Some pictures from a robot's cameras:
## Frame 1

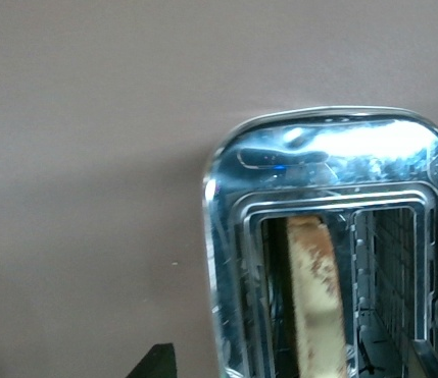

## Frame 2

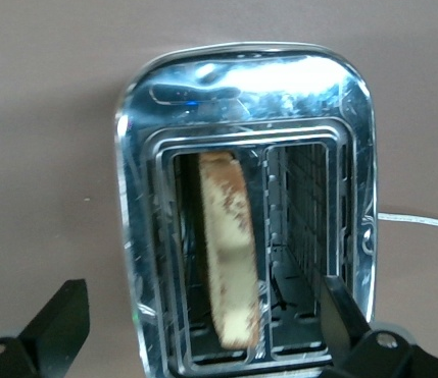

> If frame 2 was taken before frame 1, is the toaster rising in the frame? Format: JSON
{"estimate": "no"}
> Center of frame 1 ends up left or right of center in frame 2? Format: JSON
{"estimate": "left"}
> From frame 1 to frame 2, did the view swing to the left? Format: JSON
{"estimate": "no"}
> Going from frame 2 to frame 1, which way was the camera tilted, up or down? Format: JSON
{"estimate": "up"}
